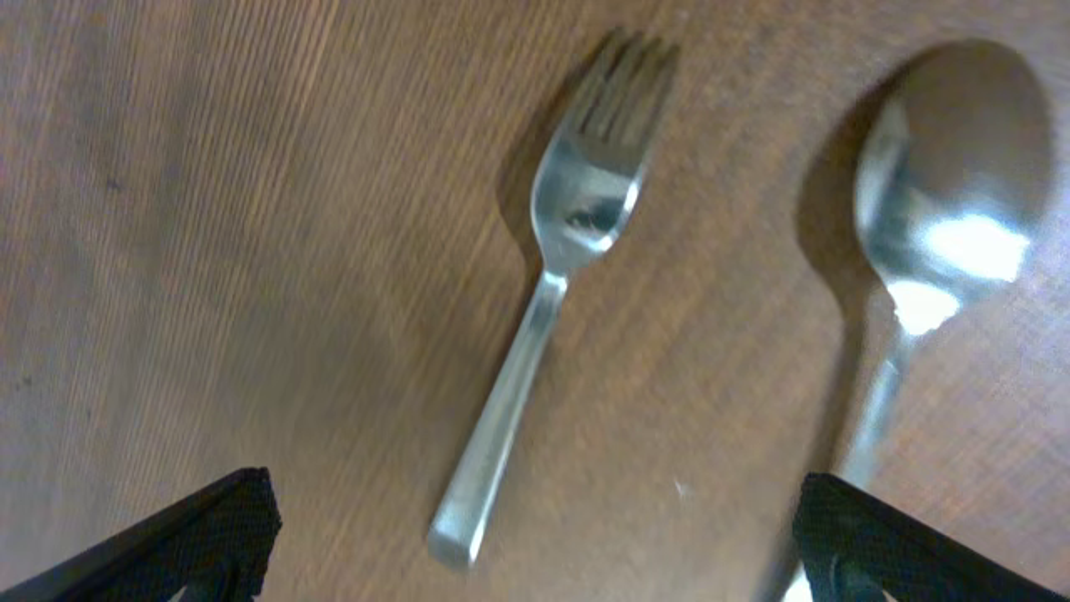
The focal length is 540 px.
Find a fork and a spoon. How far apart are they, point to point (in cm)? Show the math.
Fork: pixel (589, 176), depth ≈ 15.8 cm
Spoon: pixel (953, 178), depth ≈ 13.6 cm
Difference in the image plane ≈ 9.0 cm
Depth difference = 15.8 - 13.6 = 2.2 cm
Distance = √(difference in the image plane² + depth difference²) = √(9.0² + 2.2²) = 9.3 cm
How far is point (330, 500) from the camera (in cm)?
21.0
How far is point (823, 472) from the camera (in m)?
0.160
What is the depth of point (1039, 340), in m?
0.140
